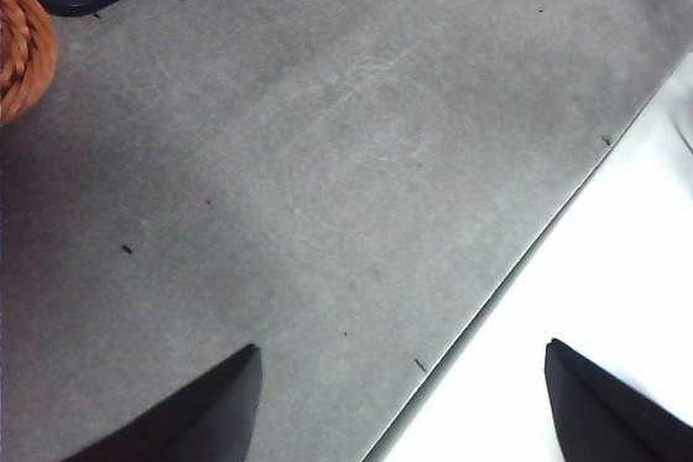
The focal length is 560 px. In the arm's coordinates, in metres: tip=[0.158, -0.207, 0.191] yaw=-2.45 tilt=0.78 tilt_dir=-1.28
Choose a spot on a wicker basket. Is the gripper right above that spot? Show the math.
Wicker basket: pixel (29, 42)
Spot straight below the gripper: (281, 398)
Gap right in the picture ≈ -0.115 m
Gap up in the picture ≈ 0.123 m
Picture right, in the arm's axes = (cos(yaw), sin(yaw)) = (cos(-2.45), sin(-2.45)) = (-0.770, -0.638)
Picture up, in the arm's axes = (-sin(yaw), cos(yaw)) = (0.638, -0.770)
Move = gap right × picture right + gap up × picture up = -0.115 × (-0.770, -0.638) + 0.123 × (0.638, -0.770) = (0.167, -0.021) m
New position = tip + move = (0.158, -0.207) + (0.167, -0.021) = (0.325, -0.228) m
Length of the move = √(0.167² + (-0.021)²) = 0.168 m
Lined up (within 0.02 m)? 0.168 ≥ 0.02, so no
